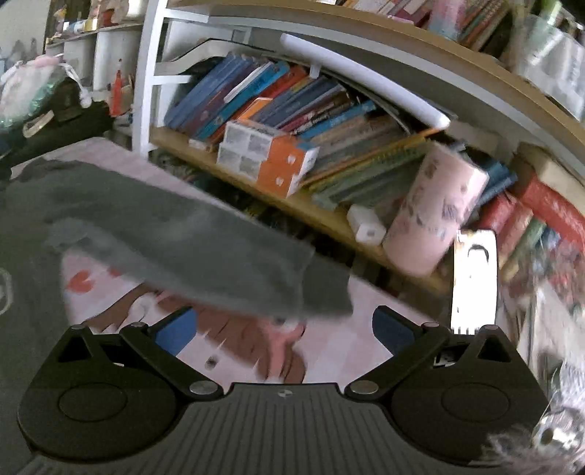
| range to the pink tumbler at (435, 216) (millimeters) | 286 |
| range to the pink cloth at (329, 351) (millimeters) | 266 |
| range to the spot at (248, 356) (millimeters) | 242 |
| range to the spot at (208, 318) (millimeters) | 264 |
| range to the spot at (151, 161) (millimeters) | 527 |
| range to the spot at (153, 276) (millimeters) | 280 |
